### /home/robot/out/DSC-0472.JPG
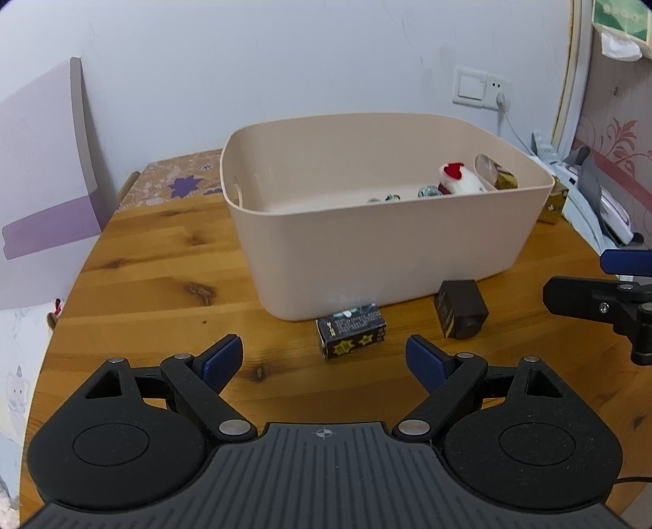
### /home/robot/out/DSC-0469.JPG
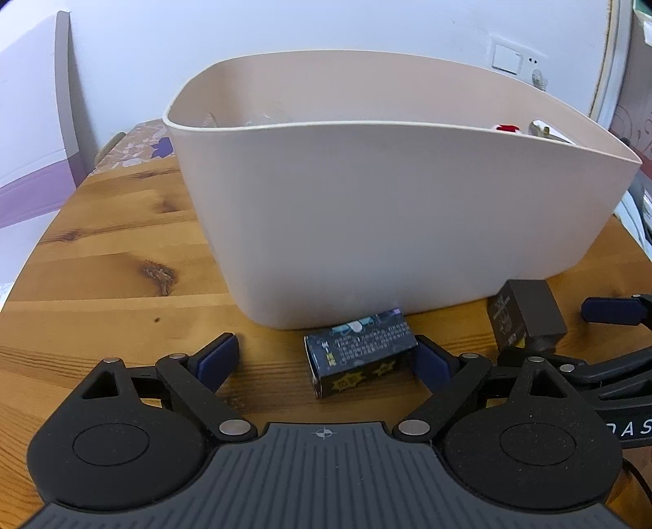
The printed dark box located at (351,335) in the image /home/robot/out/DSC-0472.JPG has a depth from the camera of 22.1 centimeters.
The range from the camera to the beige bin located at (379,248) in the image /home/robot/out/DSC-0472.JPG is 20.0 centimeters.
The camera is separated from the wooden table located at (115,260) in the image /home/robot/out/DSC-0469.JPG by 20.4 centimeters.
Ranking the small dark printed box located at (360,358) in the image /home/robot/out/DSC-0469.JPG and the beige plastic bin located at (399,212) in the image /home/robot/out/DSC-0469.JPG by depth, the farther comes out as the small dark printed box.
